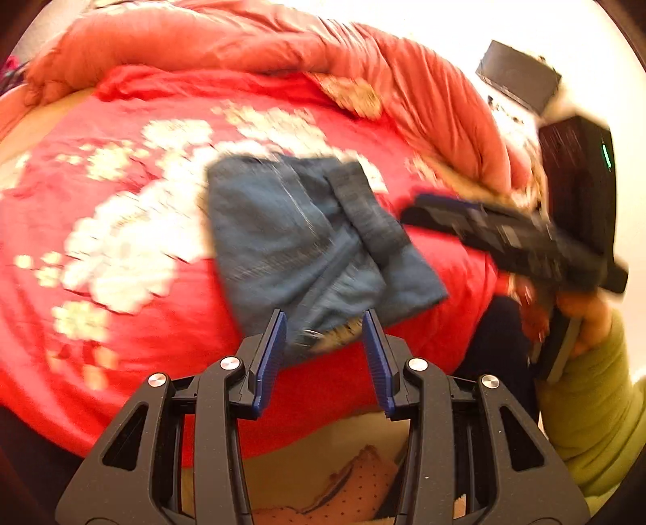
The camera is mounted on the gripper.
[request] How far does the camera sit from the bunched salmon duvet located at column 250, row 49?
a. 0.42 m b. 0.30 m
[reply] a
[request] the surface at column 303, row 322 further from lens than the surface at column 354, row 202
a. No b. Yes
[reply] a
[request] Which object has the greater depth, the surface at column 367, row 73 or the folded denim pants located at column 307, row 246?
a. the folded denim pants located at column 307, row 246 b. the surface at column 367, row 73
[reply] b
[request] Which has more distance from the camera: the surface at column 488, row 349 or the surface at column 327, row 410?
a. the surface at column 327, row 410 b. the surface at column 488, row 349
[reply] b
